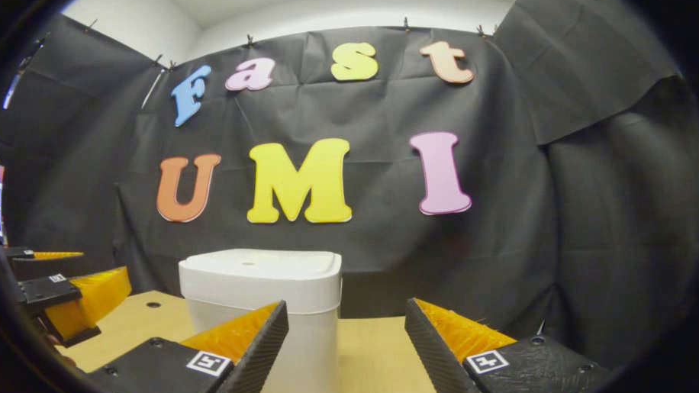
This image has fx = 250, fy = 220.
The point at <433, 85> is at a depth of 805 millimeters.
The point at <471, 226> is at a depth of 702 millimeters.
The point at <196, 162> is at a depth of 847 millimeters.
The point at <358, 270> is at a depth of 726 millimeters.
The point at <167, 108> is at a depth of 907 millimeters.
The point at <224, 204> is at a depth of 806 millimeters.
